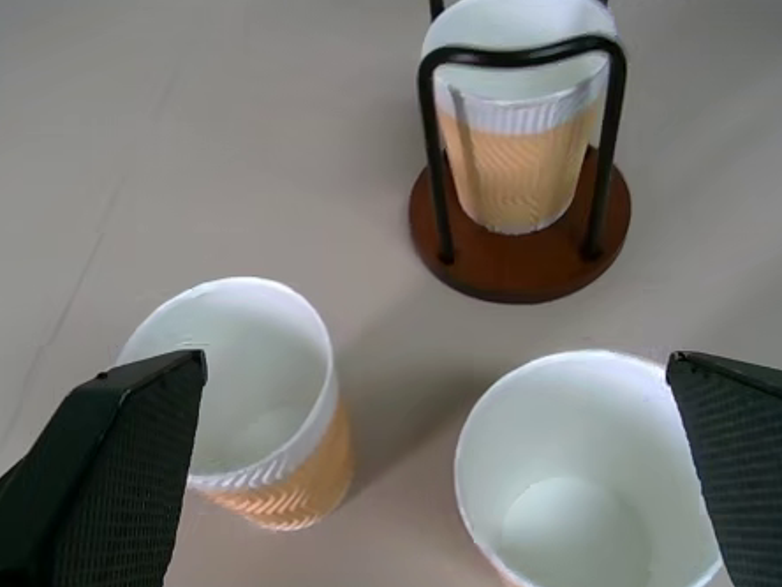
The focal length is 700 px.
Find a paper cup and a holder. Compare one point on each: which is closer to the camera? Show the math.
Paper cup: at (273, 457), depth ~ 20.0 cm
Holder: at (543, 265), depth ~ 31.6 cm
Depths: 20.0 < 31.6
Closer to the camera: paper cup
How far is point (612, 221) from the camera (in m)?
0.324
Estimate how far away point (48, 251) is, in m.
0.387
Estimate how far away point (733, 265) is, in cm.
30.8
